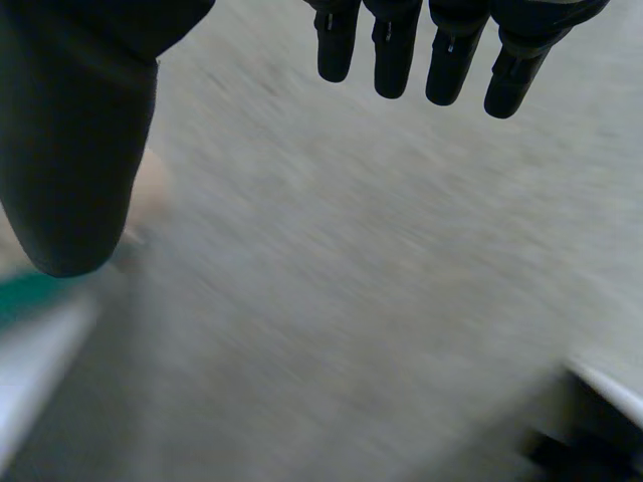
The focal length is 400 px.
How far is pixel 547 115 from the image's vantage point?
0.697 metres

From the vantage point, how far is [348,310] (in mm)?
764

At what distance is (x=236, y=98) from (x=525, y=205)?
56.5cm

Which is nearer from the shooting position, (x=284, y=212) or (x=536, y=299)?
(x=284, y=212)

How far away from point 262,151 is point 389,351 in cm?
48.2

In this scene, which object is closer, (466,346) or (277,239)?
(277,239)

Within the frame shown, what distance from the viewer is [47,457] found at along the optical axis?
0.750 metres

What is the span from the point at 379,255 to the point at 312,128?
262 millimetres

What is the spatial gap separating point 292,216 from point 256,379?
13.44 inches

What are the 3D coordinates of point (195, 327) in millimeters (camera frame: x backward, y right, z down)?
(-715, -222, 163)

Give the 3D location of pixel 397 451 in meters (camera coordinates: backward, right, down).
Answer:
(-0.933, 0.188, 0.507)

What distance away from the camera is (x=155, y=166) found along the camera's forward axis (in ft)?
1.980

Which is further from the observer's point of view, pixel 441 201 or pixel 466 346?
pixel 466 346

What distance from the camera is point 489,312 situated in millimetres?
834

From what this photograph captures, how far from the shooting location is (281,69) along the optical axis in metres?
0.589

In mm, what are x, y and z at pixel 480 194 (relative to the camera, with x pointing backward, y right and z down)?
(-728, 300, -80)

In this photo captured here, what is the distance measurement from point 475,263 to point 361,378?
333 mm

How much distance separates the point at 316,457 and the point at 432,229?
1.888 feet

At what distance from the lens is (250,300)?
0.716 meters

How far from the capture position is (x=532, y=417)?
0.983 metres

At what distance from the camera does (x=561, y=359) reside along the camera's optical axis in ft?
3.044
